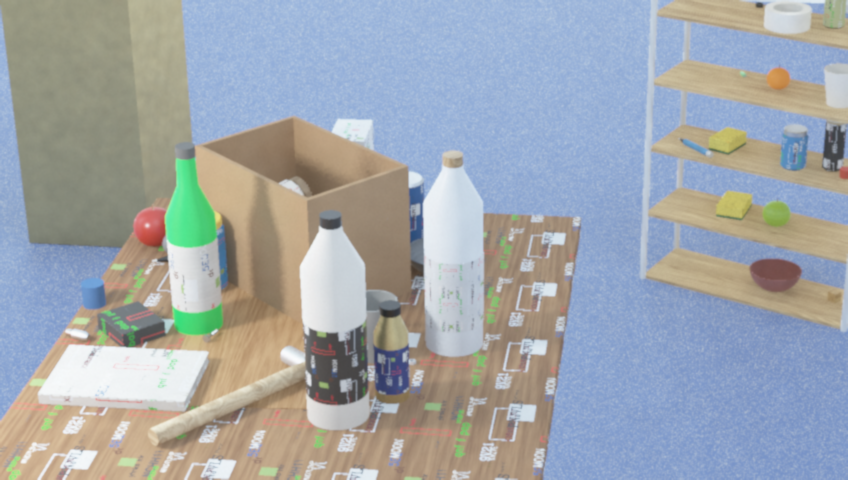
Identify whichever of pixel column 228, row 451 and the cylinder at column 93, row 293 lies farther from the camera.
cylinder at column 93, row 293
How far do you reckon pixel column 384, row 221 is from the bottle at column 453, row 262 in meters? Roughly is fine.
0.2
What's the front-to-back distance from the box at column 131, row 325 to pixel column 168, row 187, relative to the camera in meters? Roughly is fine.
2.5
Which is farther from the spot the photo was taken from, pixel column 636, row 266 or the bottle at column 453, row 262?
pixel column 636, row 266
